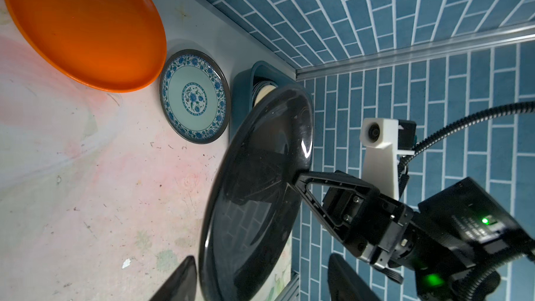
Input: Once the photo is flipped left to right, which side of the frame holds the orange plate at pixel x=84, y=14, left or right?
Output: Right
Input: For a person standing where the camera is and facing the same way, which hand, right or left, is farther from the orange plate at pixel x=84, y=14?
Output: Right
